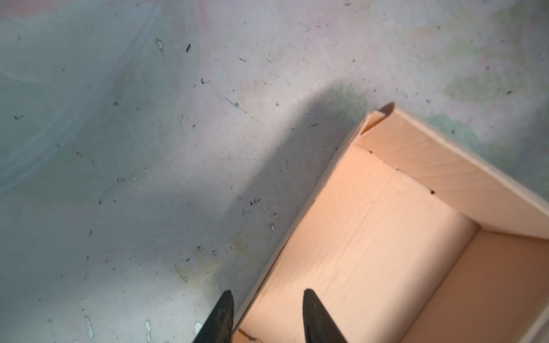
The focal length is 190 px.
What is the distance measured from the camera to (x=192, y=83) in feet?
0.426

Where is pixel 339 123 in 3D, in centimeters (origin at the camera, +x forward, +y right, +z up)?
(12.5, 4.7, 3.8)

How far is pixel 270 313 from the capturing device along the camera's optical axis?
13.2cm

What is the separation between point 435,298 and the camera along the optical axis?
0.123m

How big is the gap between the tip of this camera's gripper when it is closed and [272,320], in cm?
5.1

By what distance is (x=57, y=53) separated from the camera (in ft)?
0.441

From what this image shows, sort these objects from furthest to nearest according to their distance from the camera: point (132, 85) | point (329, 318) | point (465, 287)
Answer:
point (132, 85) → point (465, 287) → point (329, 318)

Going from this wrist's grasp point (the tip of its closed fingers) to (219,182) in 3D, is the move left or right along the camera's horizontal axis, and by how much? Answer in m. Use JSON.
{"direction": "left", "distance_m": 0.032}

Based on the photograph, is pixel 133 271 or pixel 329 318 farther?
pixel 133 271

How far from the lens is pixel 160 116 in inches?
5.21

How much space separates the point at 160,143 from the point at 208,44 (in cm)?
7.0

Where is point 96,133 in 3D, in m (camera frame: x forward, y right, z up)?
(0.136, -0.120, 0.036)

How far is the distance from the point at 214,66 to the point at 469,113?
0.538 ft

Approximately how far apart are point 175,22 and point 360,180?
0.514 ft

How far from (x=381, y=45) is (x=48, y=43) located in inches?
8.83

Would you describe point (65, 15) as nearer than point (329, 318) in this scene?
No

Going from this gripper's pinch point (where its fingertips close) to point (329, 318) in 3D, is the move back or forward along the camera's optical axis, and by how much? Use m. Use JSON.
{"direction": "back", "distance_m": 0.024}

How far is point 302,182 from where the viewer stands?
0.128 meters

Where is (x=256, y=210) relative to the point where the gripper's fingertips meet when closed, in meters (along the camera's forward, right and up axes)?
(0.037, -0.006, 0.036)

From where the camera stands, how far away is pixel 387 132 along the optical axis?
0.304 feet

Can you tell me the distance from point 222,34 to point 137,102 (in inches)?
2.84

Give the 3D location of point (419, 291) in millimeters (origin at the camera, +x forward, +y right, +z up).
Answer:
(126, 100, -63)

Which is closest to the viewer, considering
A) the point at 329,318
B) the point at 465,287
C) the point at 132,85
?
the point at 329,318

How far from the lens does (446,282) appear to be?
12.2 centimetres

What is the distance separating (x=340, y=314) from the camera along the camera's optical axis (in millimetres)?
130
